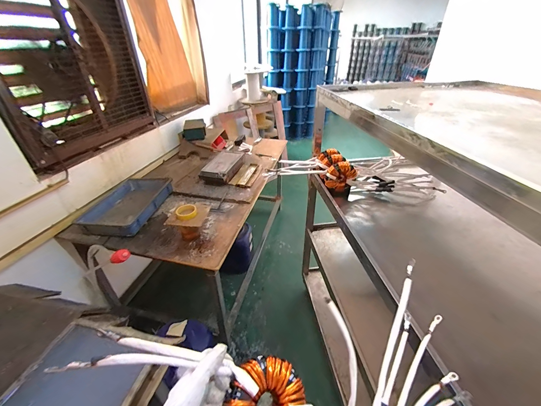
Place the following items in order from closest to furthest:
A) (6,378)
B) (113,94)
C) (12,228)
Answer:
(6,378) < (12,228) < (113,94)

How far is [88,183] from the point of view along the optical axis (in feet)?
4.262

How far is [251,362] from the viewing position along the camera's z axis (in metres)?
0.420

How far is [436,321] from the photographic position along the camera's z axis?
430 mm

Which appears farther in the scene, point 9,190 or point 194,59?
point 194,59

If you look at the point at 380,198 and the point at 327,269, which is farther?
the point at 327,269

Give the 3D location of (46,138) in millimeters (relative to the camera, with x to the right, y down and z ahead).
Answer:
(-1058, -306, 1145)

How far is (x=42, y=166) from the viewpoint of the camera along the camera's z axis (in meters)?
1.114

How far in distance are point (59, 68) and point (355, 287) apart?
1796 millimetres

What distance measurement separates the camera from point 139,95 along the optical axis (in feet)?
5.200

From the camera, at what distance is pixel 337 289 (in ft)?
4.011

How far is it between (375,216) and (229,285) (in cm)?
125.5

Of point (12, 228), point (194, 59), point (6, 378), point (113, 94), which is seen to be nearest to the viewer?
point (6, 378)

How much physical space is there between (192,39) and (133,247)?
7.071 ft

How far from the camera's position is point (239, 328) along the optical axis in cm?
160.4

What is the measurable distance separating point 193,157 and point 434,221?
5.376 ft

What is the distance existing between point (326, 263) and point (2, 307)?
1340 millimetres

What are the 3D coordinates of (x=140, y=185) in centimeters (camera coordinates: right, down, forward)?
(-81.0, -11.0, 151.3)

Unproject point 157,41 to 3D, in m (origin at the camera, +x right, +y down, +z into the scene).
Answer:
(-0.859, -1.225, 1.838)

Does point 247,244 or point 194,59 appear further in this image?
point 194,59

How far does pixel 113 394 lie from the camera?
63.8 cm

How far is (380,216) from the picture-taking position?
100.8cm

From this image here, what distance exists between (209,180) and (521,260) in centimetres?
144.9
